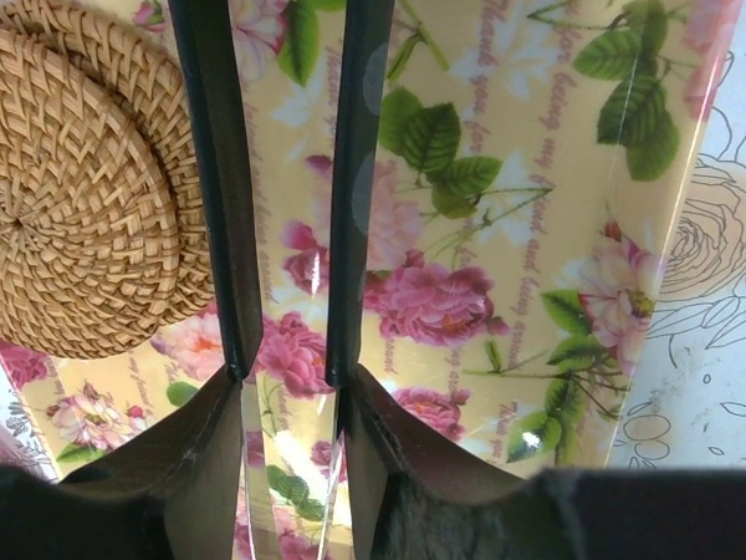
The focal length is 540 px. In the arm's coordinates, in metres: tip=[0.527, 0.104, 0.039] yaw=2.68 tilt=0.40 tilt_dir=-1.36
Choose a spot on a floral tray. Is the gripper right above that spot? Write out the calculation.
Floral tray: pixel (546, 106)
Spot straight below the gripper: (315, 321)
Error right in the image ≈ 0.053 m
Error up in the image ≈ 0.068 m
Image right, in the arm's axes = (cos(yaw), sin(yaw)) = (cos(2.68), sin(2.68)) = (-0.895, 0.445)
Image up, in the arm's axes = (-sin(yaw), cos(yaw)) = (-0.445, -0.895)
Move = error right × image right + error up × image up = 0.053 × (-0.895, 0.445) + 0.068 × (-0.445, -0.895) = (-0.078, -0.037) m
Target = tip + move = (0.527, 0.104) + (-0.078, -0.037) = (0.449, 0.067) m
Distance to move = √((-0.078)² + (-0.037)²) = 0.086 m
Lined up (within 0.02 m)? 0.086 ≥ 0.02, so no
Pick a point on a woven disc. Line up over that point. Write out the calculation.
Woven disc: pixel (11, 183)
Spot straight below the gripper: (315, 321)
Error right in the image ≈ -0.087 m
Error up in the image ≈ 0.044 m
Image right, in the arm's axes = (cos(yaw), sin(yaw)) = (cos(2.68), sin(2.68)) = (-0.895, 0.445)
Image up, in the arm's axes = (-sin(yaw), cos(yaw)) = (-0.445, -0.895)
Move = error right × image right + error up × image up = -0.087 × (-0.895, 0.445) + 0.044 × (-0.445, -0.895) = (0.058, -0.078) m
Target = tip + move = (0.527, 0.104) + (0.058, -0.078) = (0.585, 0.026) m
Distance to move = √(0.058² + (-0.078)²) = 0.097 m
Already lined up (within 0.02 m)? 0.097 ≥ 0.02, so no
